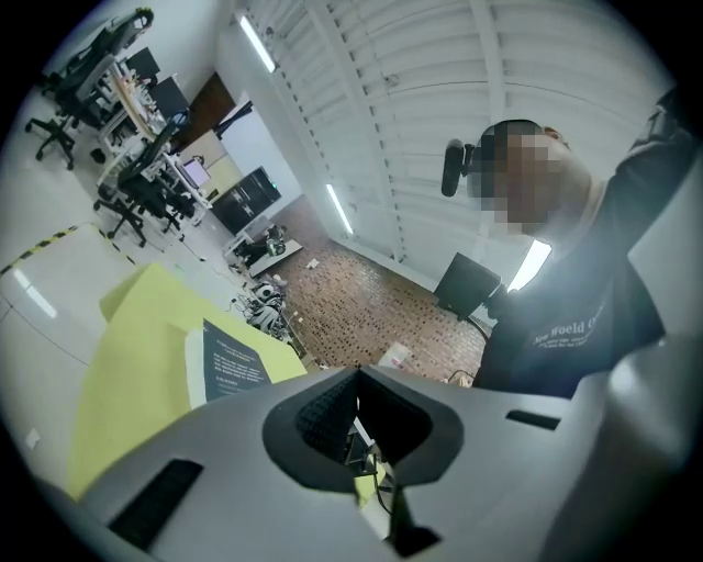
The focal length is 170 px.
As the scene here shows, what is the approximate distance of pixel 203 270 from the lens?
201.0cm

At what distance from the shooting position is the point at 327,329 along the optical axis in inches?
121.50

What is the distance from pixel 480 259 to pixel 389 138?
1938mm

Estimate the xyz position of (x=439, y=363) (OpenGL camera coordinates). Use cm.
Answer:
(122.4, -117.6, -213.6)

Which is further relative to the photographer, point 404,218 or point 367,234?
point 367,234

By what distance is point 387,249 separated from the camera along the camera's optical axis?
12.239ft

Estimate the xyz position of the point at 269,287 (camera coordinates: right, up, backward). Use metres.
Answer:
(-1.952, -0.084, -3.526)

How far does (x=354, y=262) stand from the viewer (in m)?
3.922

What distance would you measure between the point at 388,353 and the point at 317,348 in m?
1.345

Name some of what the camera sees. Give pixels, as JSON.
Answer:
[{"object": "book", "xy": [225, 361]}]

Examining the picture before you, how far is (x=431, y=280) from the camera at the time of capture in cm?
298.4

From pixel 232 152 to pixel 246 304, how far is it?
6094 mm

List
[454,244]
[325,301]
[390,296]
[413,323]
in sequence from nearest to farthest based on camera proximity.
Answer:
[454,244] < [413,323] < [390,296] < [325,301]

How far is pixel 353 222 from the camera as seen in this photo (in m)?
3.986

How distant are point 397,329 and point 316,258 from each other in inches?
114.98

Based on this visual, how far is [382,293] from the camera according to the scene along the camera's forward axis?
3.174m

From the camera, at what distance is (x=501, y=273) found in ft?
6.207

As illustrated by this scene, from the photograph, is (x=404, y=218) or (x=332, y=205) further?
(x=332, y=205)
